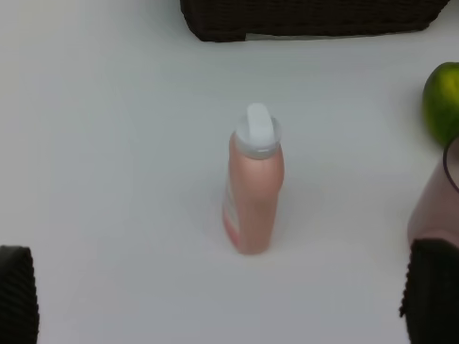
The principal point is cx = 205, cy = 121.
Tell me where the mauve cup is, measured from the fingertips: x, y, z in centimeters, camera axes x right, y down, z forward. Answer: (14.3, 2.1, 21.0)
Using the camera's axis convention (x right, y down, z forward), give the vector in centimeters that goes from the gripper's fingertips to the bottle. Answer: (2.6, 0.4, 21.6)
